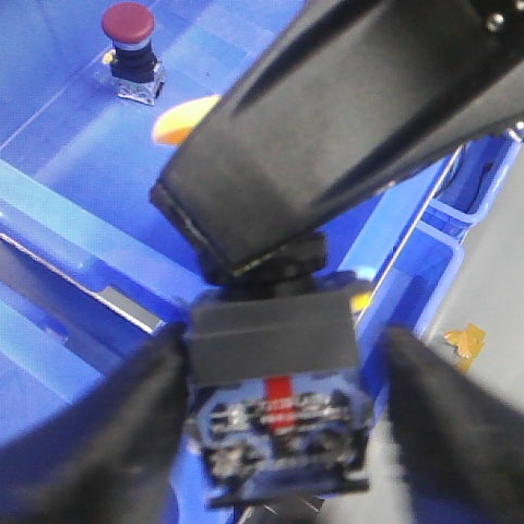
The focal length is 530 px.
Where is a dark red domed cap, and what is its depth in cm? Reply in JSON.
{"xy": [129, 21], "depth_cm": 39.7}
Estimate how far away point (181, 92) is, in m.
0.469
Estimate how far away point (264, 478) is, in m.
0.106
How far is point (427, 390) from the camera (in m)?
0.083
